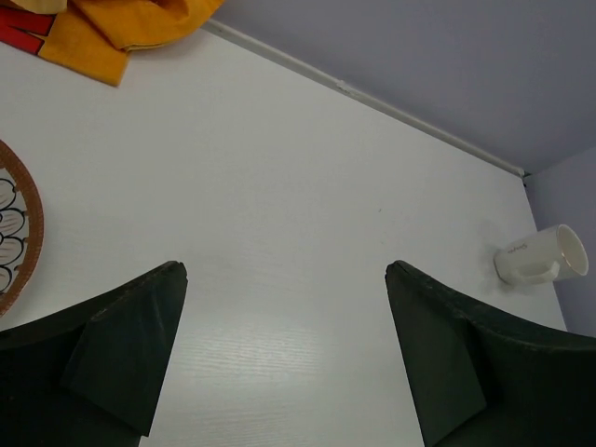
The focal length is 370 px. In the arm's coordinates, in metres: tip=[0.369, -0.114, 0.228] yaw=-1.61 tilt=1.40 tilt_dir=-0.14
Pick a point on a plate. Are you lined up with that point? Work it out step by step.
Plate: pixel (21, 213)
Where the gripper would land if lowered vertically: (166, 347)
Gap right in the image ≈ -0.125 m
Gap up in the image ≈ 0.082 m
Image right, in the arm's axes = (cos(yaw), sin(yaw)) = (cos(-1.61), sin(-1.61)) = (-0.039, -0.999)
Image up, in the arm's axes = (-sin(yaw), cos(yaw)) = (0.999, -0.039)
Move = gap right × image right + gap up × image up = -0.125 × (-0.039, -0.999) + 0.082 × (0.999, -0.039) = (0.087, 0.122) m
Goal = tip + move = (0.369, -0.114) + (0.087, 0.122) = (0.456, 0.008) m
Distance to move = √(0.087² + 0.122²) = 0.150 m
Lined up (within 0.02 m)? 0.150 ≥ 0.02, so no
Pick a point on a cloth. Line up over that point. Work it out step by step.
Cloth: pixel (89, 37)
Where the gripper would land if lowered vertically: (166, 347)
Gap right in the image ≈ -0.131 m
Gap up in the image ≈ 0.297 m
Image right, in the arm's axes = (cos(yaw), sin(yaw)) = (cos(-1.61), sin(-1.61)) = (-0.039, -0.999)
Image up, in the arm's axes = (-sin(yaw), cos(yaw)) = (0.999, -0.039)
Move = gap right × image right + gap up × image up = -0.131 × (-0.039, -0.999) + 0.297 × (0.999, -0.039) = (0.302, 0.119) m
Goal = tip + move = (0.369, -0.114) + (0.302, 0.119) = (0.671, 0.005) m
Distance to move = √(0.302² + 0.119²) = 0.325 m
Lined up before the move (within 0.02 m)? 0.325 ≥ 0.02, so no
